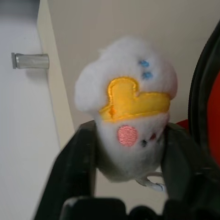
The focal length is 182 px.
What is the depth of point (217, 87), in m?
0.12
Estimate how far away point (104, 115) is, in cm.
7.8
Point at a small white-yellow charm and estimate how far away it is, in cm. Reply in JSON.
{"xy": [125, 91], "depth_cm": 7.5}
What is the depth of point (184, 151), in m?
0.07
